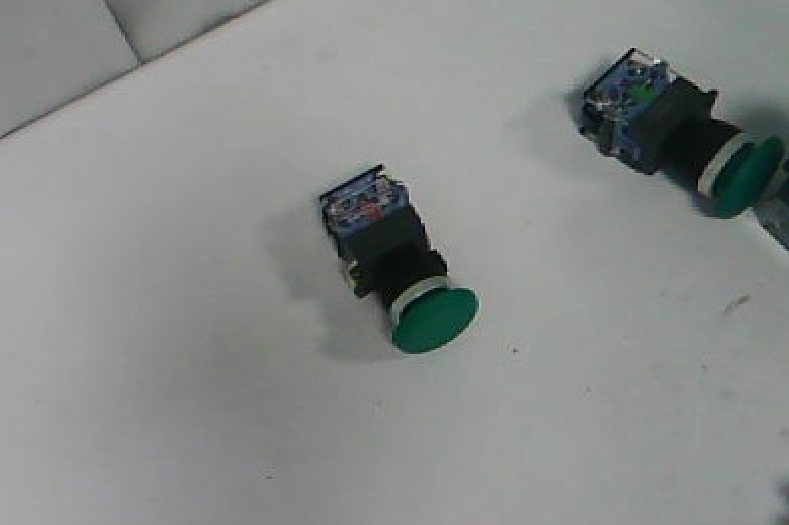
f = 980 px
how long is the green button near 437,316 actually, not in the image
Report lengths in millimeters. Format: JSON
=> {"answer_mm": 38}
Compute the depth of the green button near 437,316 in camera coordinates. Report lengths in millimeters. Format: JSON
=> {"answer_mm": 401}
